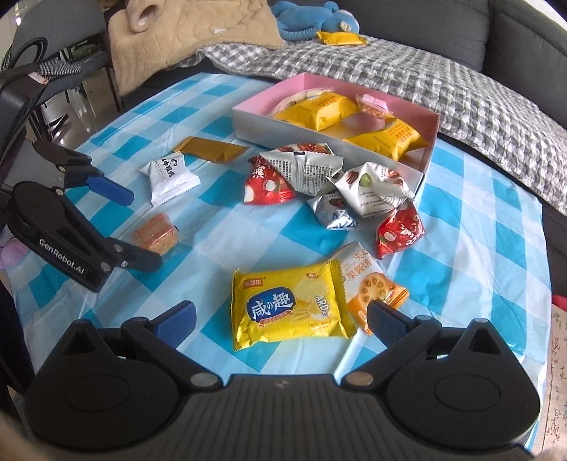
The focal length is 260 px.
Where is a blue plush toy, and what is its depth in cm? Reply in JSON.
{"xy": [298, 23], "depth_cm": 59.9}
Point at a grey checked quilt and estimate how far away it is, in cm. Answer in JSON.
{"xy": [481, 112], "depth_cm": 32.0}
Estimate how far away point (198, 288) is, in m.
0.212
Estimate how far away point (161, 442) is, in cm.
3.4
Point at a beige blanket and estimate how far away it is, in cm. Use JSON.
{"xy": [172, 29], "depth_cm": 55.1}
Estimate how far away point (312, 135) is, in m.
0.277
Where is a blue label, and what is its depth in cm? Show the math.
Pixel: (270, 303)
Opposite edges: (247, 311), (293, 295)
Apparent size = sqrt((293 - 247)^2 + (311 - 295)^2) = 49 px
Real size ≈ 3.4 cm
Depth = focal length * real size / apparent size = 260 * 3.4 / 49 = 18.0 cm
